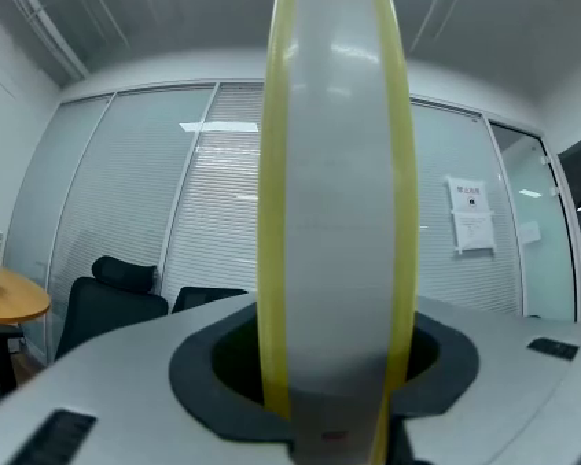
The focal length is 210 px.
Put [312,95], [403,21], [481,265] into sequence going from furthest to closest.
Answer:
[403,21] > [481,265] > [312,95]

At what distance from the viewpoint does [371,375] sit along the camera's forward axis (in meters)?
0.07

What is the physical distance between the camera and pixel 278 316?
70 millimetres

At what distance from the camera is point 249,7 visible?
46.52 inches

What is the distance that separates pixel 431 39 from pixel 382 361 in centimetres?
256.4

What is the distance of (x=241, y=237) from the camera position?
1078mm

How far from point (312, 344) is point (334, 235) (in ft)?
0.13

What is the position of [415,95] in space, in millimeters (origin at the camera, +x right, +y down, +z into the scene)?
(936, -1016, 1160)

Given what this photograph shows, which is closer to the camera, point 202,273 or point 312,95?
point 312,95

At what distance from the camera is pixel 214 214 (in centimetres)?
111.0

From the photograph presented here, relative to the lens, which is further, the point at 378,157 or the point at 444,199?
the point at 444,199

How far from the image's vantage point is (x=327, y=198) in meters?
0.06

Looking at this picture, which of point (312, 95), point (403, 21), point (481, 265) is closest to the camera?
point (312, 95)

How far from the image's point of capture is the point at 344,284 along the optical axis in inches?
2.57

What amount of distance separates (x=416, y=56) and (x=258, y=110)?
5.154 feet

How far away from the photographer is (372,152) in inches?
2.32

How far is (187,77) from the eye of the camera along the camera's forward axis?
1.31 m

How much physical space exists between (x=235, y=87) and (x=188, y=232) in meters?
1.08

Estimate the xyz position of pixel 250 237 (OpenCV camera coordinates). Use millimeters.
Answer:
(-204, 30, 1076)

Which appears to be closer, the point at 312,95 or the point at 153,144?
the point at 312,95

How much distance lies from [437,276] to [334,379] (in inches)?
47.30

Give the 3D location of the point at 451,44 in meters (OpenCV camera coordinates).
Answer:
(1.590, -1.839, 1.147)

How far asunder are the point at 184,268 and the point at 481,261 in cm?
167.7
